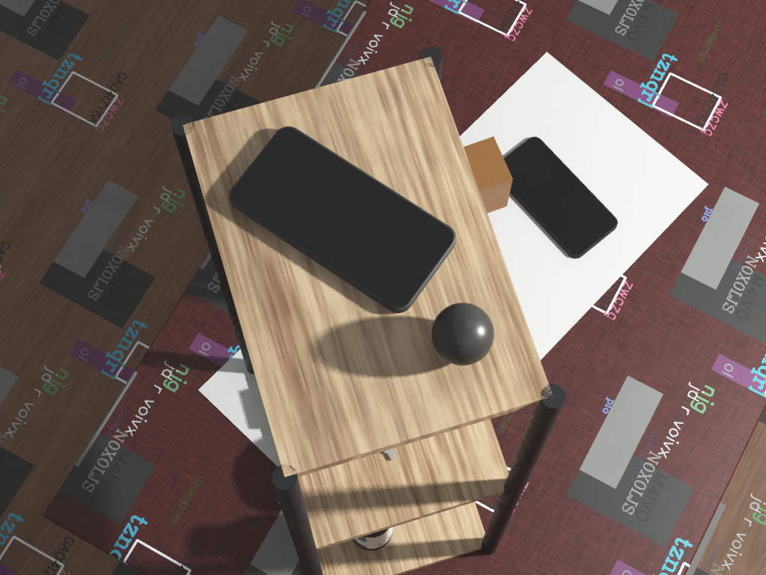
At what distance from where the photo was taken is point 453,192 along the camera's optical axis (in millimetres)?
1033

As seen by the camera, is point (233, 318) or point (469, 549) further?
point (469, 549)

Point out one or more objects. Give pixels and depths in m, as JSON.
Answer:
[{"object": "phone", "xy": [558, 198], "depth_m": 1.704}]

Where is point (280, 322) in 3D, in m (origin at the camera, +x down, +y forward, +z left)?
(0.024, 1.000, 0.071)

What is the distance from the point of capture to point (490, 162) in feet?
5.38

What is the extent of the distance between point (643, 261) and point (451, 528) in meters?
0.39

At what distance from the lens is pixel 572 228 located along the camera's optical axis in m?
1.69

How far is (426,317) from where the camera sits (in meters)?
1.00

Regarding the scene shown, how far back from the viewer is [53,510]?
1588 mm

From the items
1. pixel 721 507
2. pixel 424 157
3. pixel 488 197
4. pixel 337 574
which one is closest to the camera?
pixel 424 157

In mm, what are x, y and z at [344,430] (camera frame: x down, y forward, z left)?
(97, 975, 26)

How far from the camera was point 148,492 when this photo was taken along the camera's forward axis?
1.60 meters

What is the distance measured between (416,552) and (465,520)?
6.5 cm

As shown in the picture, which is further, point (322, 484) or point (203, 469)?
point (203, 469)

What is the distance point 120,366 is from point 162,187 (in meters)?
0.34

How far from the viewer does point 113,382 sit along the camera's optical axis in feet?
8.09

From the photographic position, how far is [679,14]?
1799mm

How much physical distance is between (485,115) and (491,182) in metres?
0.15
